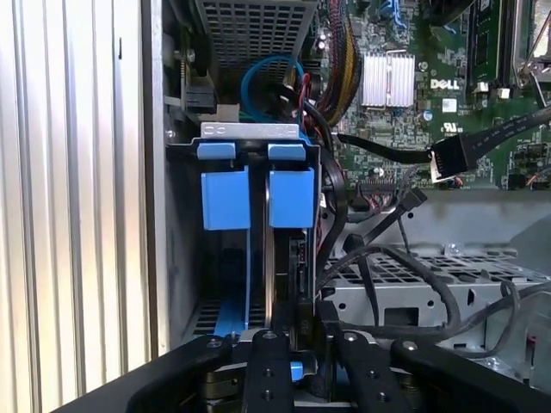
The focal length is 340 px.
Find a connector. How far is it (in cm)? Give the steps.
Pixel: (454, 155)
Edge pixels: (431, 164), (473, 149)
Size in the image = sqrt((473 - 431)^2 + (164 - 149)^2) = 45 px
True size: about 1.6 cm
Distance from the camera = focal length * true size / size in the image = 340 * 1.6 / 45 = 12.1 cm
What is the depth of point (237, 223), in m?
0.155
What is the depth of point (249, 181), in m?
0.159
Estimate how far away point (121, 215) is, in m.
0.303
